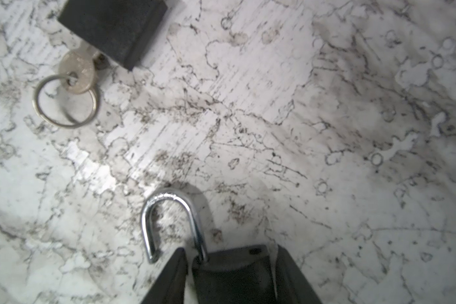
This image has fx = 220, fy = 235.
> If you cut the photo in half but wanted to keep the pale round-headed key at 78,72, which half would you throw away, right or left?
right
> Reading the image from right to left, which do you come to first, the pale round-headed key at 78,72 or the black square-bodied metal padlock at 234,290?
the black square-bodied metal padlock
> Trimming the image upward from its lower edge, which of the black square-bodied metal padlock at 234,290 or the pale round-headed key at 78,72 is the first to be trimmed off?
the black square-bodied metal padlock
